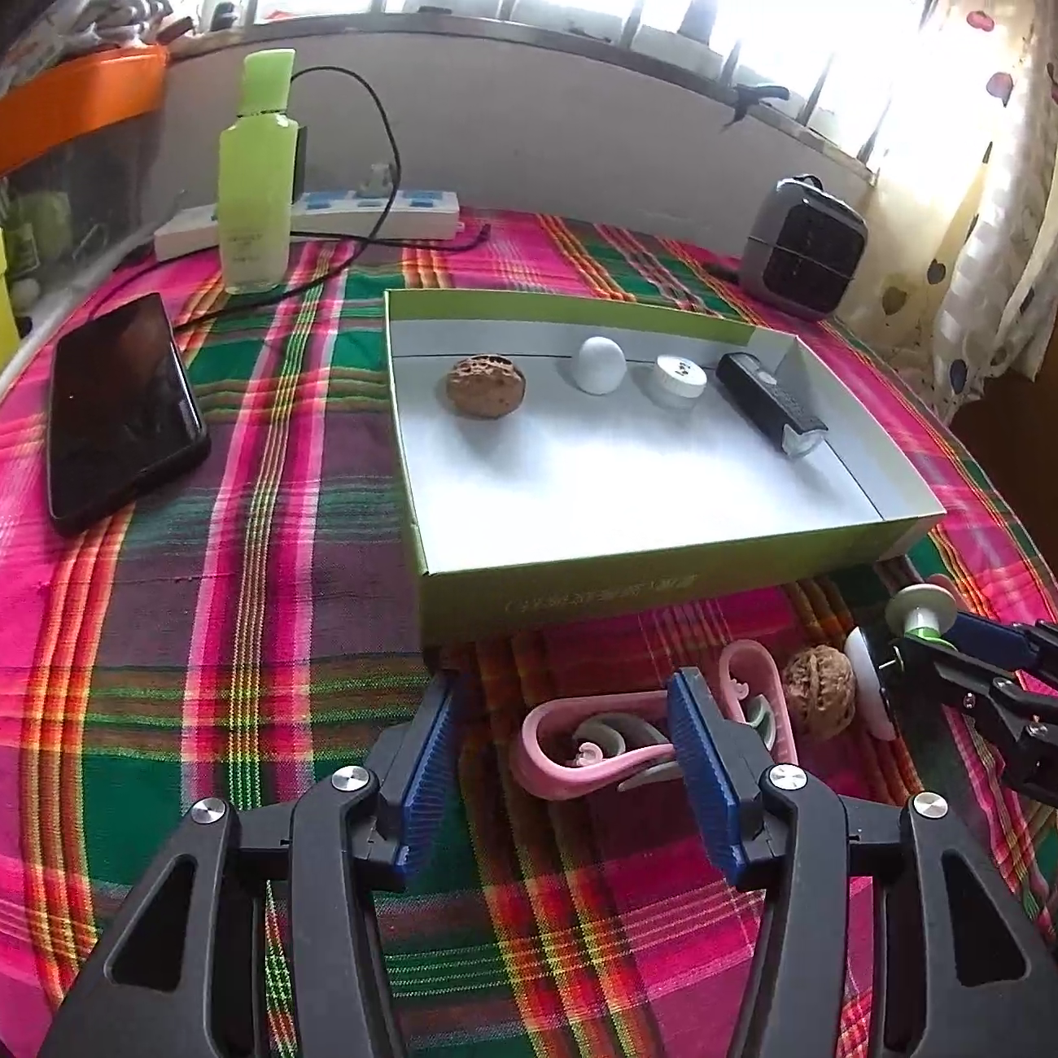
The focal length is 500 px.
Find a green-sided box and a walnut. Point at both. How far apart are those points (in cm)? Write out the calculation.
Green-sided box: at (568, 509), depth ≈ 17.6 cm
Walnut: at (487, 387), depth ≈ 17.6 cm
Offset across the image ≈ 5.4 cm
Depth offset = 17.6 - 17.6 = 0.0 cm
Total distance = √(offset across the image² + depth offset²) = √(5.4² + 0.0²) = 5.4 cm
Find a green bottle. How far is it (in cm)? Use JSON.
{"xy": [242, 225], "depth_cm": 19.2}
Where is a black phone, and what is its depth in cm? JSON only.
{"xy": [143, 449], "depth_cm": 13.4}
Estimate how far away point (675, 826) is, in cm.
11.8
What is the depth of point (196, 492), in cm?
14.1
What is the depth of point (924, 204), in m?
0.452
